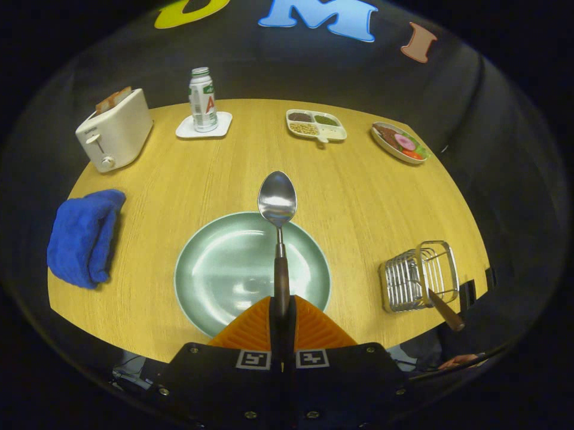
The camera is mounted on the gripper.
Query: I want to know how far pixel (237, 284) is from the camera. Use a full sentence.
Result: The distance from the camera to pixel (237, 284) is 23 cm.
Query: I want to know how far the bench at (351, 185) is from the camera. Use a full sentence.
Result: The distance from the camera to the bench at (351, 185) is 38 cm.
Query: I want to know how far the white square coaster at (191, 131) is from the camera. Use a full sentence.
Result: The distance from the camera to the white square coaster at (191, 131) is 37 cm.
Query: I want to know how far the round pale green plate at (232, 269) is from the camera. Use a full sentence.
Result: The distance from the camera to the round pale green plate at (232, 269) is 24 cm.
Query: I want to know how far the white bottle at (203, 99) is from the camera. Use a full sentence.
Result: The distance from the camera to the white bottle at (203, 99) is 29 cm.
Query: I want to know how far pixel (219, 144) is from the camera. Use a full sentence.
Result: The distance from the camera to pixel (219, 144) is 37 cm.
